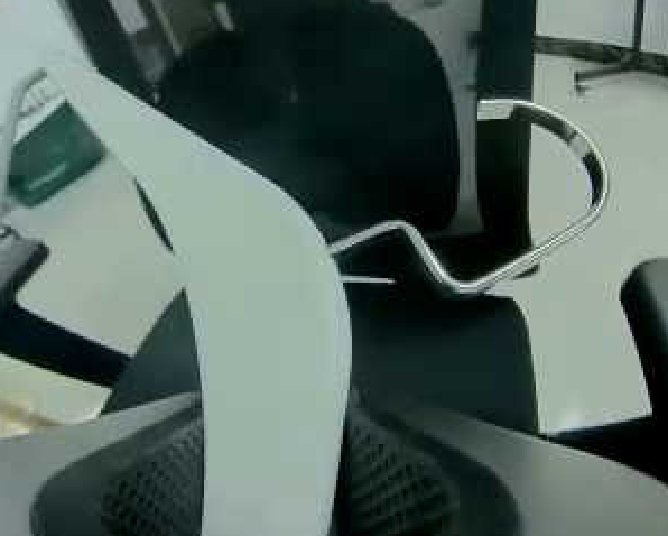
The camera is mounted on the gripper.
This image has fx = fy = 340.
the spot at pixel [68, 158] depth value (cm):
282.5
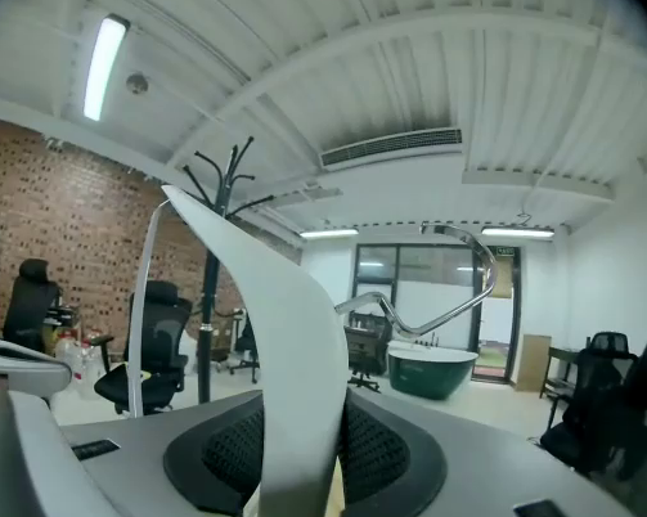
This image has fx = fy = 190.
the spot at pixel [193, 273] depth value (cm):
368.1
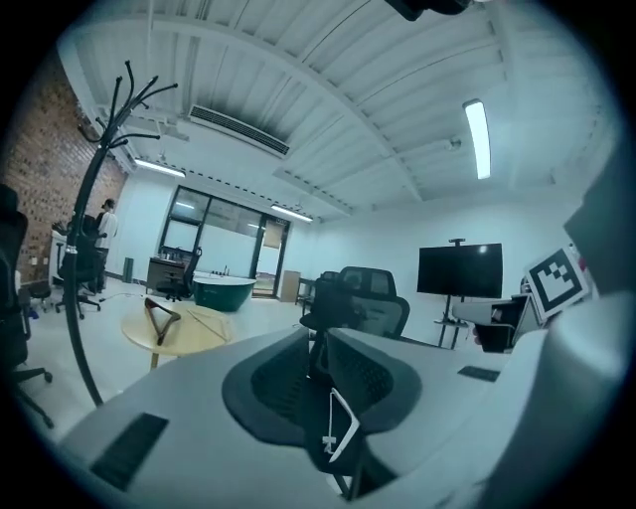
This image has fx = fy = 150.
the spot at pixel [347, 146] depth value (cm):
276.7
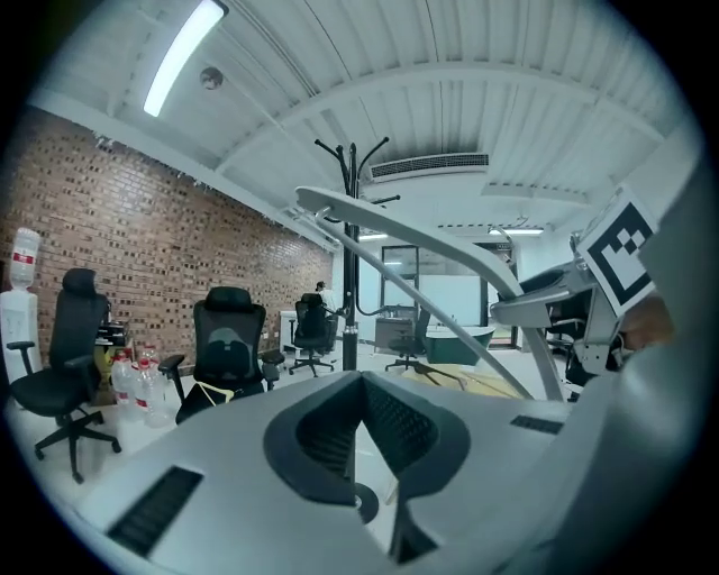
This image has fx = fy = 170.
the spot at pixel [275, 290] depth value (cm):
430.3
